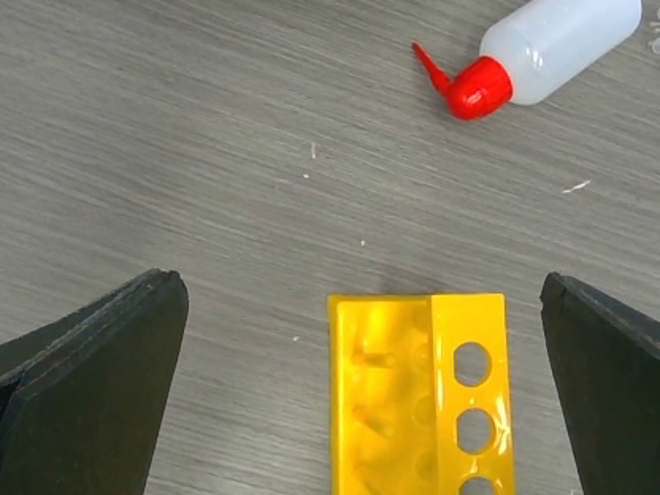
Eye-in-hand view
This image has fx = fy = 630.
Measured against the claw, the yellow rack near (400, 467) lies right.
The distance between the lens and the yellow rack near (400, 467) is 333 mm.
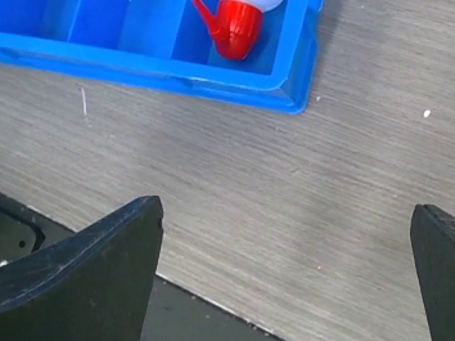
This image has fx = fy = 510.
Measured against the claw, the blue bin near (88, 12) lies left.
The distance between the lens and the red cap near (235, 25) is 351 mm.
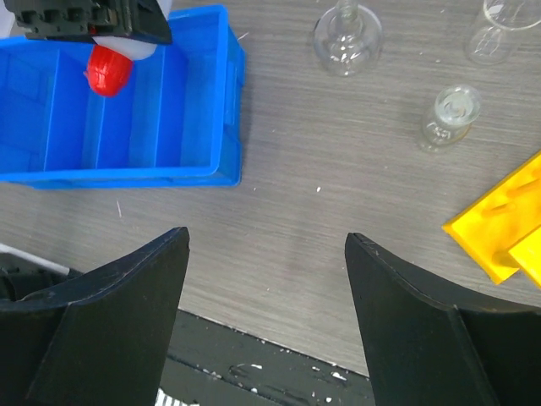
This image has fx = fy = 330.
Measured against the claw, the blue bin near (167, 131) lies left.
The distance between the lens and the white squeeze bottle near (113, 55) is 277 mm.
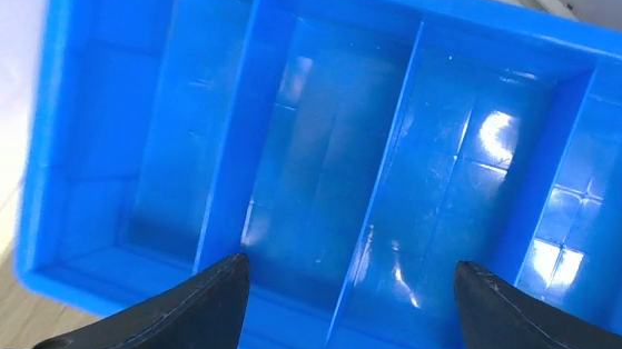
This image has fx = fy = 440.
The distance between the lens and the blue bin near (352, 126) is 276 mm.
